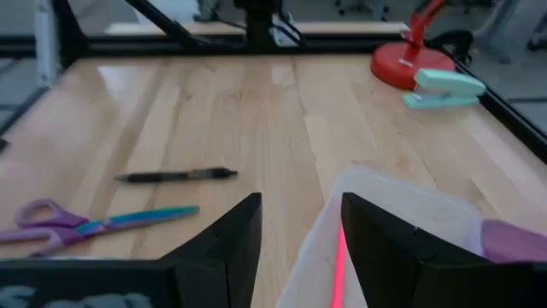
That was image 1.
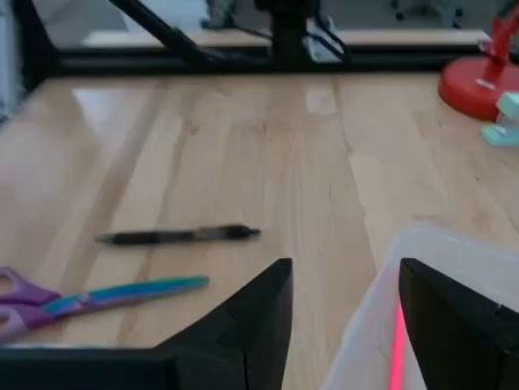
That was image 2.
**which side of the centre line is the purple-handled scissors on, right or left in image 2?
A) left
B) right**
A

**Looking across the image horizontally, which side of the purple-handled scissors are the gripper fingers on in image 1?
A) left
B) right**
B

